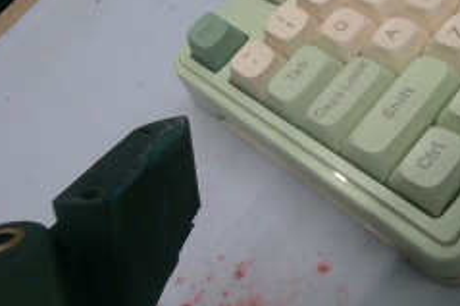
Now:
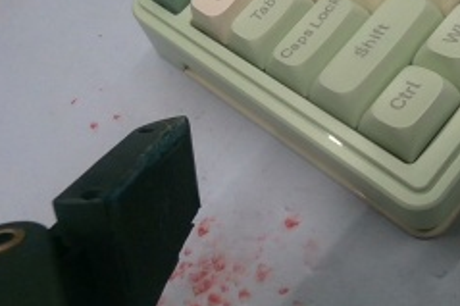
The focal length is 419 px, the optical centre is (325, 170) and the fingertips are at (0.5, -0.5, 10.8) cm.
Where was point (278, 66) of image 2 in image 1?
[311, 124]
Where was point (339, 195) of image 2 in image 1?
[369, 243]
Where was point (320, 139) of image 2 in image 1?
[349, 191]
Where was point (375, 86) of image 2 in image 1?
[402, 145]
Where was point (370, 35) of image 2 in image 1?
[397, 97]
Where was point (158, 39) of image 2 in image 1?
[197, 93]
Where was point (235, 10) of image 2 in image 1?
[271, 71]
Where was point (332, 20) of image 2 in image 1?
[361, 82]
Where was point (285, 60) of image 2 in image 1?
[319, 120]
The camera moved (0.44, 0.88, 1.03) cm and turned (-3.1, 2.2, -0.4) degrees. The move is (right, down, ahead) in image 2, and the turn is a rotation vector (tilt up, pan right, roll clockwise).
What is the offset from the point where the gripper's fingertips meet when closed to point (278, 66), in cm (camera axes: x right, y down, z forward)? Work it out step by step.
Match in image 1: (311, 124)
Lens distortion: small
With the camera's turn undone = (311, 124) rotated by (3.1, -2.2, 0.4) degrees = (295, 101)
Disparity in y = 101 − 66 = 35 px
Pixels from centre = 101 − 170 = -69 px
Depth = (focal length × move down − pixels from centre × move ahead) / disparity = (419 × 0.88 − (-69) × 1.03) / 35 = (368.72 − (-71.07)) / 35 = 439.79 / 35 = 12.6 cm
Right of the camera = (x − centre x) × depth / focal length = (278 − 325) × 12.6 / 419 = -1.4 cm
Down from the camera = (y − centre y) × depth / focal length = (66 − 170) × 12.6 / 419 = -3.1 cm
Offset = (right, down, depth) − fingertips = (-1.4, -3.1, 12.6) − (0.5, -0.5, 10.8) = (-1.9, -2.6, 1.8) cm
If I closed now, would that point be between the fingertips? no
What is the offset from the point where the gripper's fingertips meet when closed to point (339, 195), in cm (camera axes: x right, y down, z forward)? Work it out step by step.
Match in image 1: (369, 243)
Lens distortion: small
With the camera's turn undone = (369, 243) rotated by (3.1, -2.2, 0.4) degrees = (352, 220)
Disparity in y = 220 − 195 = 25 px
Pixels from centre = 220 − 170 = 50 px
Depth = (focal length × move down − pixels from centre × move ahead) / disparity = (419 × 0.88 − 50 × 1.03) / 25 = (368.72 − 51.5) / 25 = 317.22 / 25 = 12.7 cm
Right of the camera = (x − centre x) × depth / focal length = (339 − 325) × 12.7 / 419 = 0.4 cm
Down from the camera = (y − centre y) × depth / focal length = (195 − 170) × 12.7 / 419 = 0.8 cm
Offset = (right, down, depth) − fingertips = (0.4, 0.8, 12.7) − (0.5, -0.5, 10.8) = (-0.1, 1.3, 1.9) cm
If I closed now, would that point be between the fingertips? maybe
